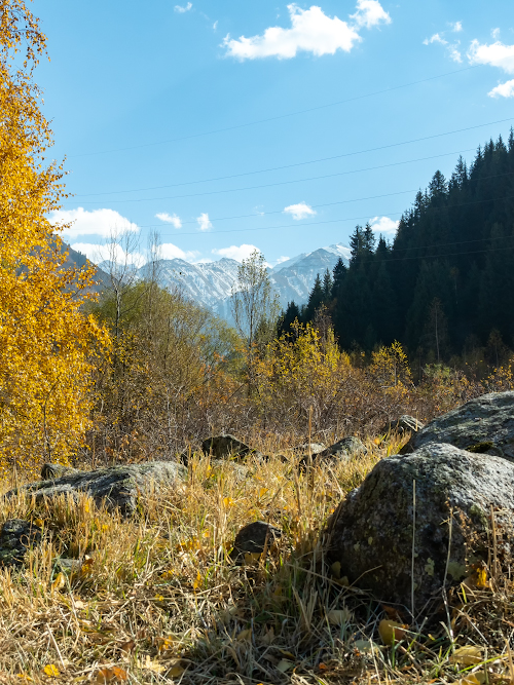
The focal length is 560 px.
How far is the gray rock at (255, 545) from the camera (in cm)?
270.9
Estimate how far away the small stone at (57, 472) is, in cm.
503.1
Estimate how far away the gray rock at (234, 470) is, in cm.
441.4
